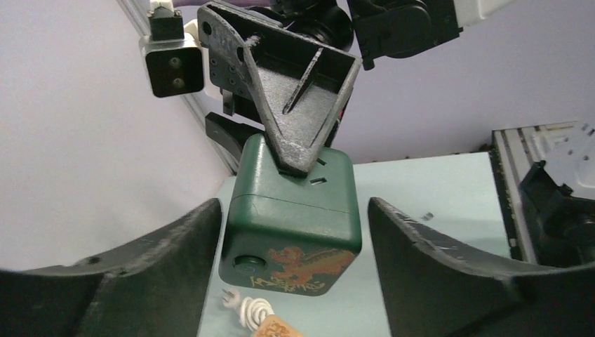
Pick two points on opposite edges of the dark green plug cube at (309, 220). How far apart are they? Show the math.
Physical size ≈ 5.4 cm
Opposite edges: (229, 206), (360, 230)
Size in the image = sqrt((360 - 229)^2 + (230 - 206)^2) = 133 px
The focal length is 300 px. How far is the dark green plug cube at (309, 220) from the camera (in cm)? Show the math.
Depth = focal length * physical size / size in the image = 300 * 5.4 / 133 = 12.2 cm
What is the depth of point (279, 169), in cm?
13.2
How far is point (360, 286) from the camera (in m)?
0.50
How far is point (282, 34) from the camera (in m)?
0.17
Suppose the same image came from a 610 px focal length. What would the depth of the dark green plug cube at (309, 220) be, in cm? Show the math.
Depth = focal length * physical size / size in the image = 610 * 5.4 / 133 = 24.8 cm
